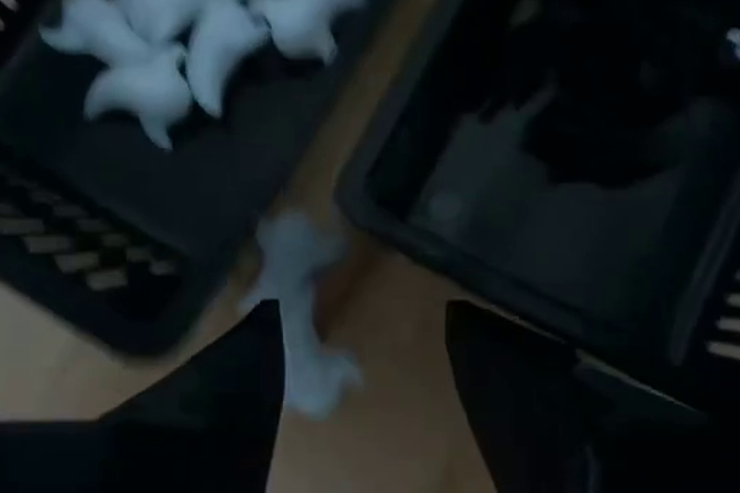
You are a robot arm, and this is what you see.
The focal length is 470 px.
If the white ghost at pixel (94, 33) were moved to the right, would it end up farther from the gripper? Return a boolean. false
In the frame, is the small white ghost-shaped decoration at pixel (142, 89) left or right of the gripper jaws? left
